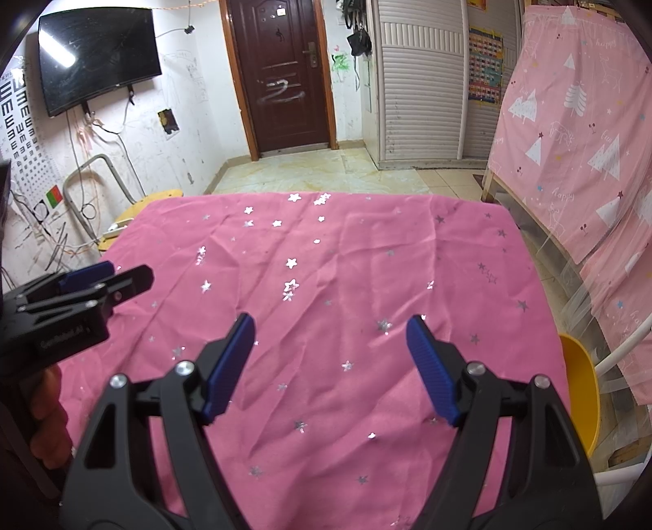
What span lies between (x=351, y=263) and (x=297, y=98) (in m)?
2.423

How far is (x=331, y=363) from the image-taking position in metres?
0.161

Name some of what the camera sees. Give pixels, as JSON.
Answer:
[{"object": "yellow bin", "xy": [583, 391]}]

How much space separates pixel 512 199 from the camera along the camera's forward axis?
132.1 cm

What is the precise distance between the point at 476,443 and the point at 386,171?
210.6 cm

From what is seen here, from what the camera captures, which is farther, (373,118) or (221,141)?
(221,141)

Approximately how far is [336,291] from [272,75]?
2482 mm

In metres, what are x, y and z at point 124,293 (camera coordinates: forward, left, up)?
(0.117, 0.129, -0.023)

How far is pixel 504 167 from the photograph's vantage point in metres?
1.216

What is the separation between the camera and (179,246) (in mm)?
270

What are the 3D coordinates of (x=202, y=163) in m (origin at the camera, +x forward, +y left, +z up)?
(1.880, 1.116, 0.817)

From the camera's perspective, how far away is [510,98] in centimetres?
99.2

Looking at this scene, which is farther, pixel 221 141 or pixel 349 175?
pixel 221 141

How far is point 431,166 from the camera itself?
1949 mm

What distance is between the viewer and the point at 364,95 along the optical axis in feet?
6.015

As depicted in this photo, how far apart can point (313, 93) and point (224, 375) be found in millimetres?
2541

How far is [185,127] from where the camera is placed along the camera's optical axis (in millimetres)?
1554

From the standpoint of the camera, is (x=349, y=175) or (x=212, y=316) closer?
(x=212, y=316)
